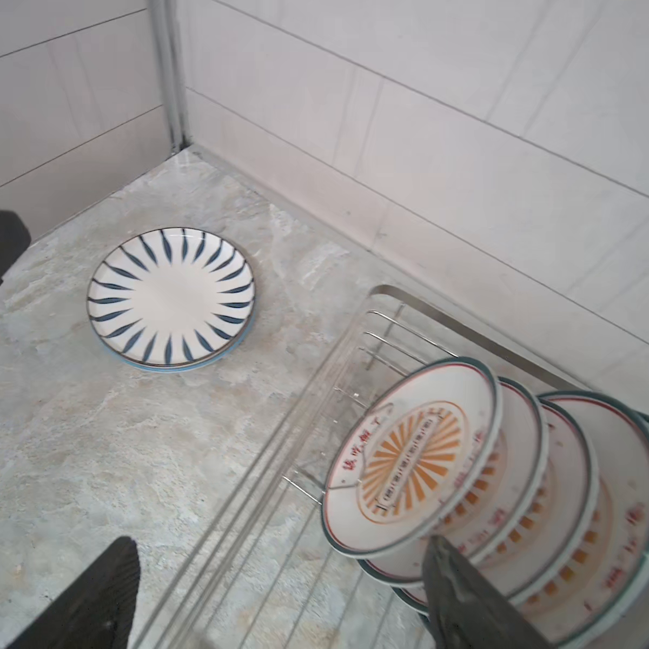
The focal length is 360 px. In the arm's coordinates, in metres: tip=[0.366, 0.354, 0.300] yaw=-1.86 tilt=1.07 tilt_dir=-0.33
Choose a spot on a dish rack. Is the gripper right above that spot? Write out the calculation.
Dish rack: pixel (263, 587)
Going straight down, the gripper lands at: (247, 600)
Error right in the image ~ 0.014 m
Error up in the image ~ 0.009 m
Image right, in the arm's axes = (cos(yaw), sin(yaw)) = (cos(-1.86), sin(-1.86)) = (-0.285, -0.958)
Image up, in the arm's axes = (-sin(yaw), cos(yaw)) = (0.958, -0.285)
Move = error right * image right + error up * image up = 0.014 * (-0.285, -0.958) + 0.009 * (0.958, -0.285) = (0.005, -0.016) m
Target = tip + move = (0.366, 0.354) + (0.005, -0.016) = (0.371, 0.338) m
Length of the move = sqrt(0.005**2 + (-0.016)**2) = 0.017 m
Lined up (within 0.02 m)? 0.017 < 0.02, so yes
